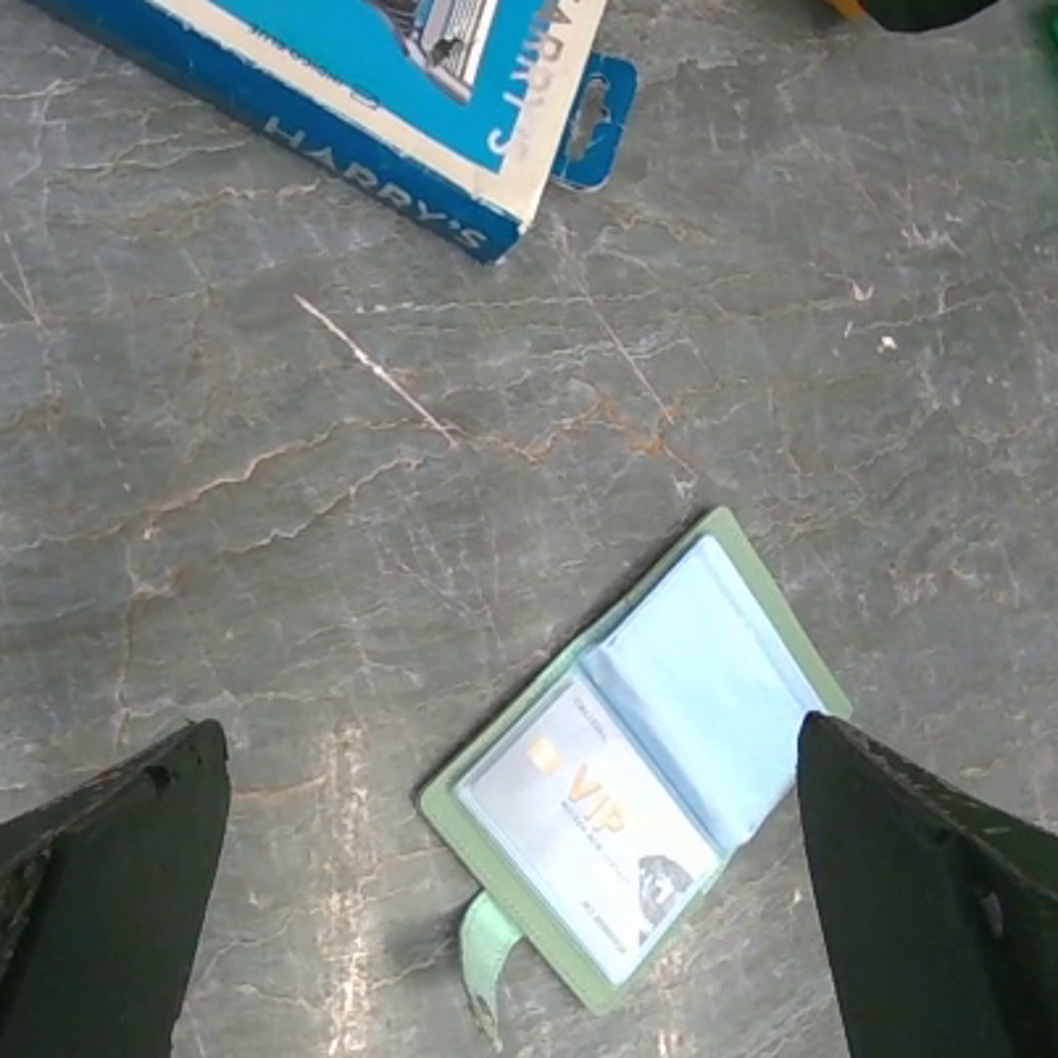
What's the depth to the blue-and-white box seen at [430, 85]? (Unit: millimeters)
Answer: I'd say 310mm.
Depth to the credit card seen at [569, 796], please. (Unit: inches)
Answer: 13.6in, roughly.
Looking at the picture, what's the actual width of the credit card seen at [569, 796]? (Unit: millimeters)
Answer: About 58mm across.
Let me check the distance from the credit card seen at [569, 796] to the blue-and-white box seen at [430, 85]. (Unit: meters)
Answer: Just about 0.228m.
